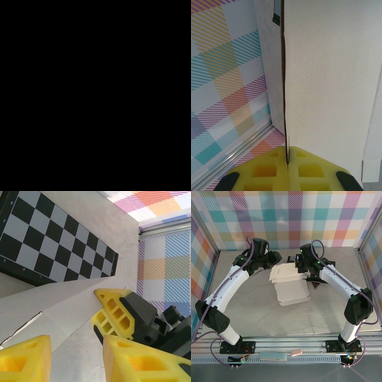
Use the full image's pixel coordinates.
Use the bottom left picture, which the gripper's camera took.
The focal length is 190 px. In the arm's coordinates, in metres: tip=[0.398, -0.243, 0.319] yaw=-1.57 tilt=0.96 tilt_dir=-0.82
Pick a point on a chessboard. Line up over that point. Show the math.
Chessboard: at (52, 237)
Spot straight below the gripper: (22, 332)
Gap right in the image: about 0.179 m
Gap up in the image: about 0.155 m
Image right, in the arm's axes = (cos(yaw), sin(yaw)) = (cos(-1.57), sin(-1.57)) = (0.001, -1.000)
Image up, in the arm's axes = (-sin(yaw), cos(yaw)) = (1.000, 0.001)
Move = gap right * image right + gap up * image up = 0.179 * (0.001, -1.000) + 0.155 * (1.000, 0.001) = (0.155, -0.179) m
Target = tip + move = (0.398, -0.243) + (0.155, -0.179) = (0.553, -0.422) m
Distance to move = sqrt(0.155^2 + (-0.179)^2) = 0.237 m
Lined up to begin with (within 0.02 m)? 0.237 >= 0.02, so no
